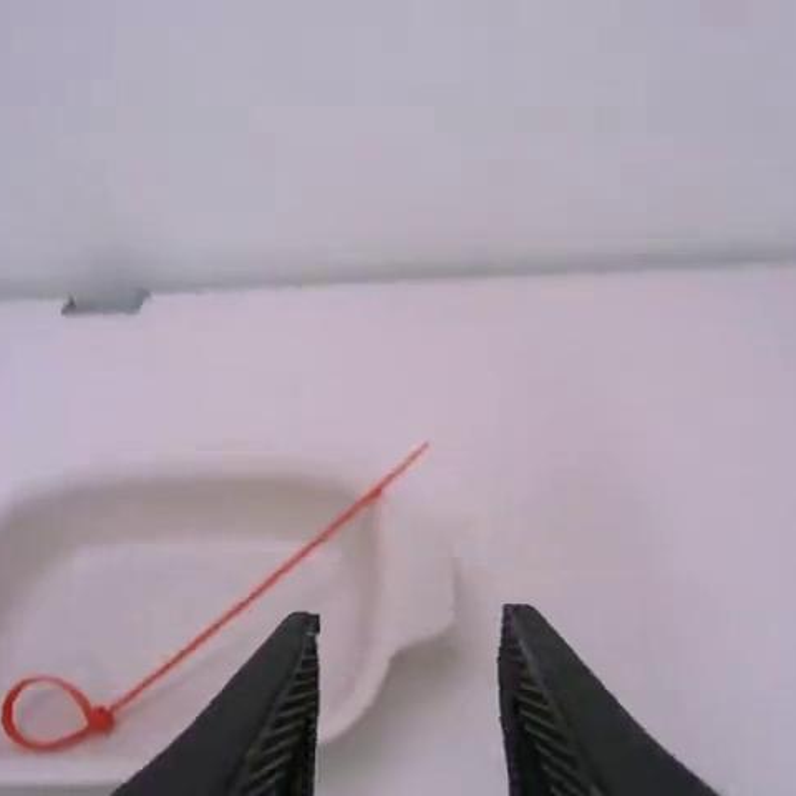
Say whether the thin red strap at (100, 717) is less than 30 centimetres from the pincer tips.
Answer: Yes.
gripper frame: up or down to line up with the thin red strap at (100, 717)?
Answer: Down.
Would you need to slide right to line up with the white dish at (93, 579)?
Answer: No.
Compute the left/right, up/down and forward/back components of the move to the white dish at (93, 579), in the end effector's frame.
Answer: Left 15.2 centimetres; down 13.6 centimetres; forward 17.0 centimetres.
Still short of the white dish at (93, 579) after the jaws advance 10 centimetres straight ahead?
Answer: Yes.
